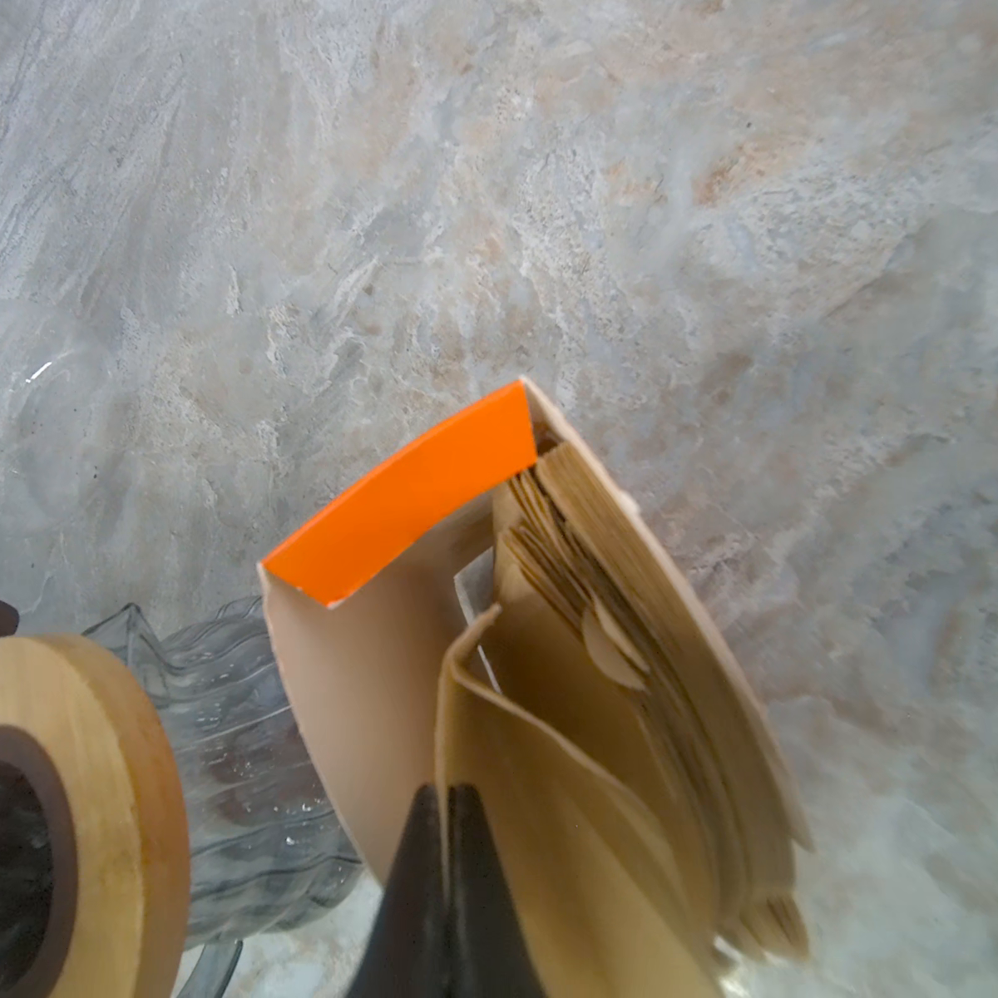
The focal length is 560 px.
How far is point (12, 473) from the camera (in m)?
0.34
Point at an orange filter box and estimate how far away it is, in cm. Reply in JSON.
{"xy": [406, 510], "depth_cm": 9.5}
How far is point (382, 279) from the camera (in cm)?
24.1
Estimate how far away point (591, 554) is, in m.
0.09
